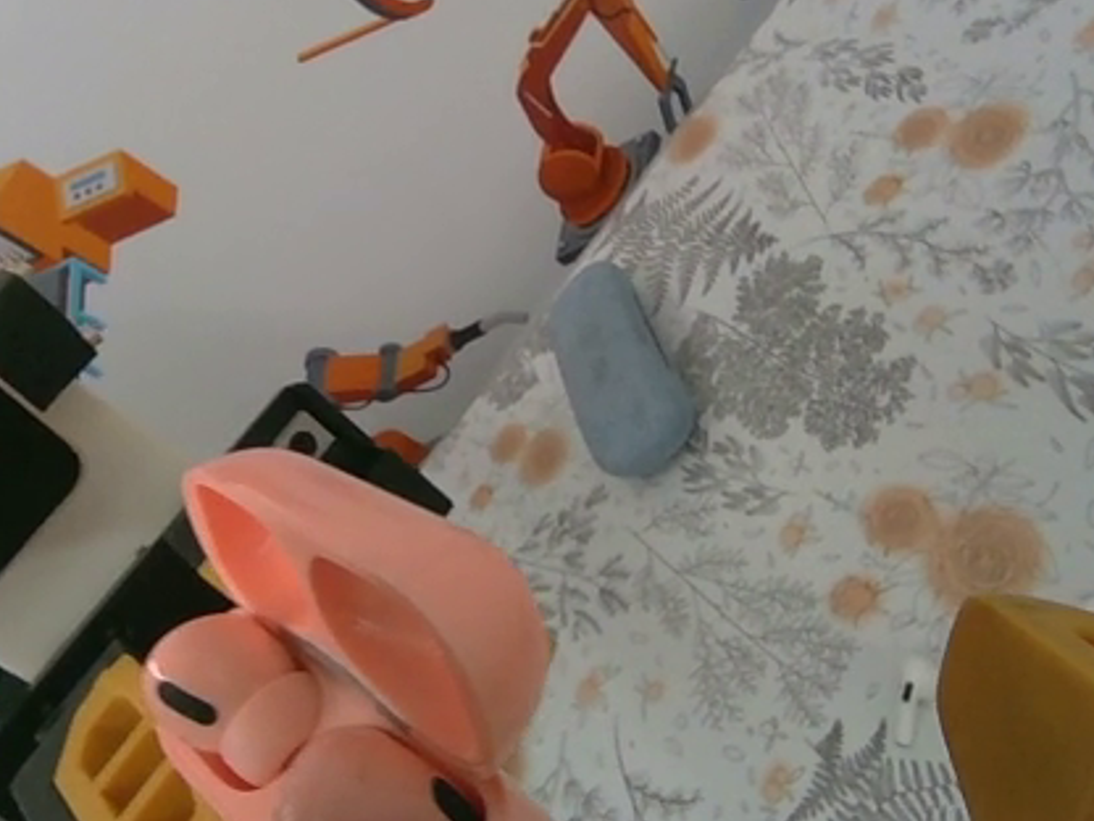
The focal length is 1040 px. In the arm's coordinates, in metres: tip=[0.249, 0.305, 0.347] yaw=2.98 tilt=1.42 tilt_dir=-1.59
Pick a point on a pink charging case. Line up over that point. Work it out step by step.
Pink charging case: at (401, 609)
Going straight down, the gripper lands at: (453, 649)
Offset right in the image ≈ -0.006 m
Offset up in the image ≈ 0.007 m
Image right, in the arm's axes = (cos(yaw), sin(yaw)) = (cos(2.98), sin(2.98)) = (-0.987, 0.161)
Image up, in the arm's axes = (-sin(yaw), cos(yaw)) = (-0.161, -0.987)
Move = offset right × image right + offset up × image up = -0.006 × (-0.987, 0.161) + 0.007 × (-0.161, -0.987) = (0.005, -0.008) m
Goal = tip + move = (0.249, 0.305) + (0.005, -0.008) = (0.254, 0.297) m
Length of the move = √(0.005² + (-0.008)²) = 0.009 m
Lined up already (within 0.02 m)? 0.009 < 0.02, so yes
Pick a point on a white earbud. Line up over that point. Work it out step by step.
White earbud: at (913, 696)
Going straight down, the gripper lands at: (453, 649)
Offset right in the image ≈ -0.080 m, after correcting for the viewing angle (in raw pixels, the point is right of the landing spot)
Offset up in the image ≈ 0.154 m, after correcting for the viewing angle (in raw pixels, the point is below the landing spot)
Image right, in the arm's axes = (cos(yaw), sin(yaw)) = (cos(2.98), sin(2.98)) = (-0.987, 0.161)
Image up, in the arm's axes = (-sin(yaw), cos(yaw)) = (-0.161, -0.987)
Move = offset right × image right + offset up × image up = -0.080 × (-0.987, 0.161) + 0.154 × (-0.161, -0.987) = (0.054, -0.165) m
Goal = tip + move = (0.249, 0.305) + (0.054, -0.165) = (0.303, 0.140) m
Length of the move = √(0.054² + (-0.165)²) = 0.174 m
Lined up already (within 0.02 m)? 0.174 ≥ 0.02, so no
